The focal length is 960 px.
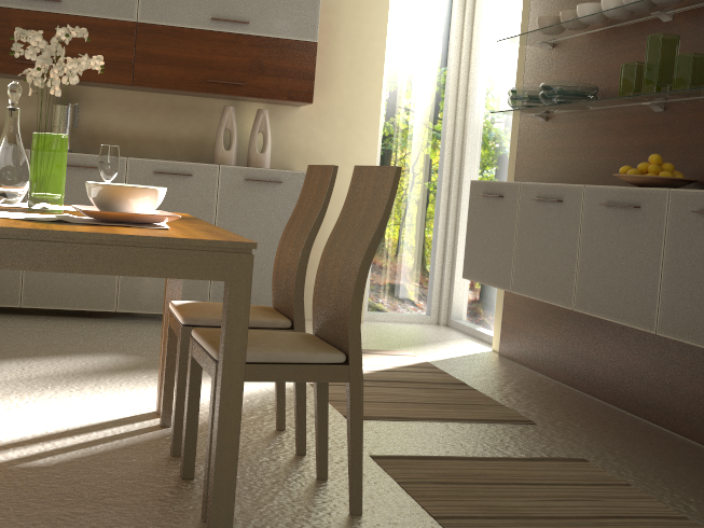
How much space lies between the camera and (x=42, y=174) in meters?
2.94

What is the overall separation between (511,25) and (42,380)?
3.83 m

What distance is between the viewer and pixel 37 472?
2.89m

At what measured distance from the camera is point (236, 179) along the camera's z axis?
19.8ft

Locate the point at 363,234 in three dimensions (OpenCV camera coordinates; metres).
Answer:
(0.03, -0.09, 2.81)

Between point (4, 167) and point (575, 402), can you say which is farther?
point (575, 402)

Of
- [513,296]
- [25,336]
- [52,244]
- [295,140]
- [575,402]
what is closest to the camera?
[52,244]

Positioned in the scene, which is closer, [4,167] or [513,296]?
[4,167]

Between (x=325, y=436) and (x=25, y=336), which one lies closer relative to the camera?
(x=325, y=436)

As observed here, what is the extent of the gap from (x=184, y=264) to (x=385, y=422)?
1.81m

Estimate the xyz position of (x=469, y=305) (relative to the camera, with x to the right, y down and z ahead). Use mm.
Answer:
(802, 282, 6673)

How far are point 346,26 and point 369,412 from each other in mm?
3281

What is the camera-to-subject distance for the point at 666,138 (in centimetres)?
439

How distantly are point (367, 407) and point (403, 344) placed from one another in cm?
183

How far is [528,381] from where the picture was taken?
5.12 m

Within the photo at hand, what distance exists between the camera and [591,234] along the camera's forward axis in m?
4.29

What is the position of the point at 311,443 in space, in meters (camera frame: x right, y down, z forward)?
(-0.15, 0.66, 3.53)

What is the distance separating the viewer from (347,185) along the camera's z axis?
6.60 m

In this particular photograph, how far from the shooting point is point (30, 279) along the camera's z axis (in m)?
5.71

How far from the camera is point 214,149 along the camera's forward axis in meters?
6.30

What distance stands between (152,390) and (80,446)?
2.99ft

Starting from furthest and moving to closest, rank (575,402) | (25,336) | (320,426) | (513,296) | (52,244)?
(513,296)
(25,336)
(575,402)
(320,426)
(52,244)

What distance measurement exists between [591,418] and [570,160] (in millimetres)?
1464
